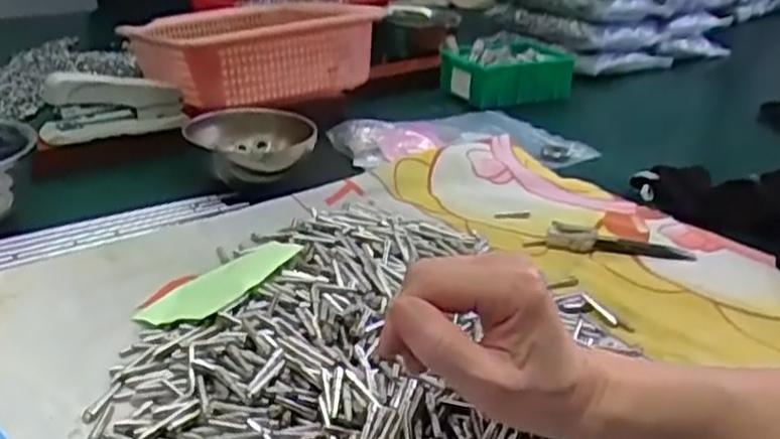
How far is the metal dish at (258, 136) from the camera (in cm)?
63.7
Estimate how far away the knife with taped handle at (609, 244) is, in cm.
57.0
